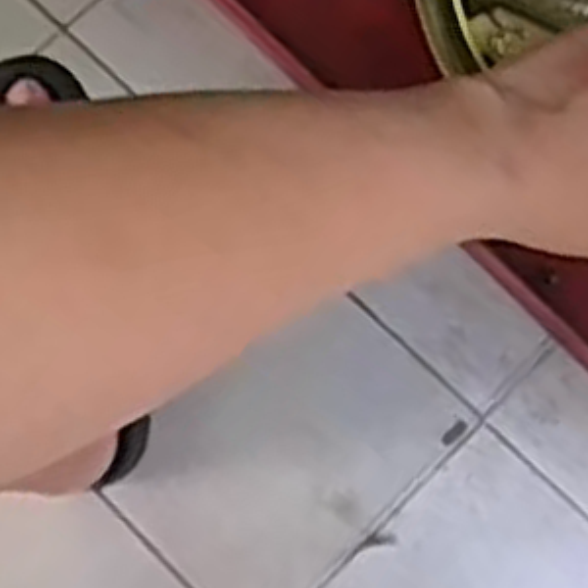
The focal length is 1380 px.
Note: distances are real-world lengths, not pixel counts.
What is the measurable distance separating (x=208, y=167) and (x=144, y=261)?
38 mm

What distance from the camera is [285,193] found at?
0.34 meters

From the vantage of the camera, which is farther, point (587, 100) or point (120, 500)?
point (120, 500)

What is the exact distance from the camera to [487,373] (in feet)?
2.85

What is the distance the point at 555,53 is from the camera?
18.29 inches

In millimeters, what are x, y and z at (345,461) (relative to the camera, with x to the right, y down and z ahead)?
(33, 106, 868)

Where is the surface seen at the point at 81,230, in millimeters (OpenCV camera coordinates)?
(-41, -12, 269)

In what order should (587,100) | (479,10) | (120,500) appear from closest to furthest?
(587,100)
(479,10)
(120,500)

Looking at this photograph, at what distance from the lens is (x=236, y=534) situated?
86.0 centimetres

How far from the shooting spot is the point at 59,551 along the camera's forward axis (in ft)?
2.86

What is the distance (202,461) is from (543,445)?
0.21 meters

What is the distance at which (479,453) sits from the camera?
85.6 centimetres

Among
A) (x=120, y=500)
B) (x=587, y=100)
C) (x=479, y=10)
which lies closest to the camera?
(x=587, y=100)

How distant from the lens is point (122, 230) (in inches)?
10.92

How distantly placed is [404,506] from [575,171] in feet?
1.47

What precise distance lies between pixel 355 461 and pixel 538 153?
463mm

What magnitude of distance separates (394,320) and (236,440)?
126 mm

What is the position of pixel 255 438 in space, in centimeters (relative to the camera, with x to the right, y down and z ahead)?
(-2.4, 9.1, 87.7)

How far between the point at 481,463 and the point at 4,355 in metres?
0.62

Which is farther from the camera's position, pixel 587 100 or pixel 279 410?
pixel 279 410

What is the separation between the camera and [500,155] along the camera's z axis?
1.367 ft

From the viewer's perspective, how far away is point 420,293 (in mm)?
880
